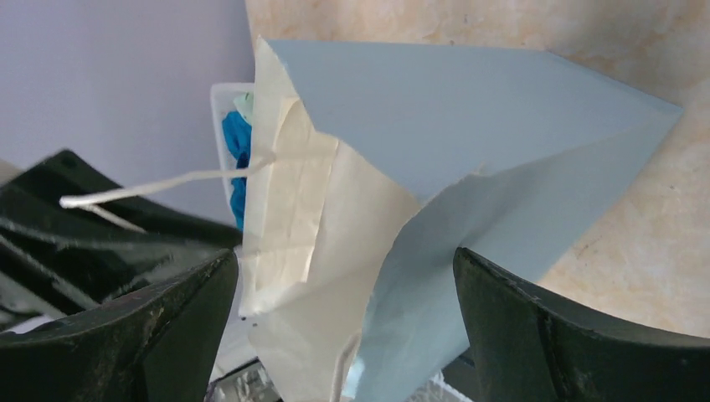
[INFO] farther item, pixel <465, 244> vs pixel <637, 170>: pixel <637, 170>
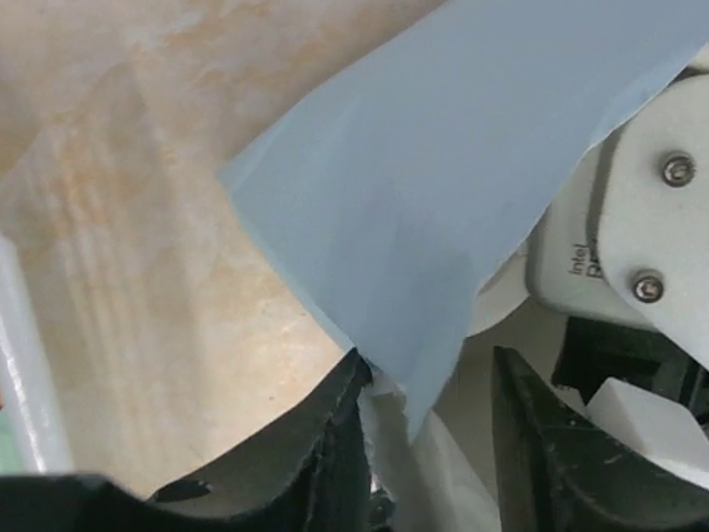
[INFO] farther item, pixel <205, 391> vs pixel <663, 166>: pixel <205, 391>
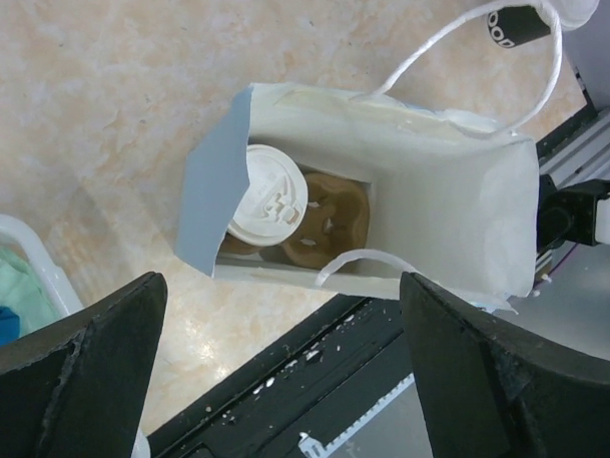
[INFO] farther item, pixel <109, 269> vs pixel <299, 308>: pixel <299, 308>
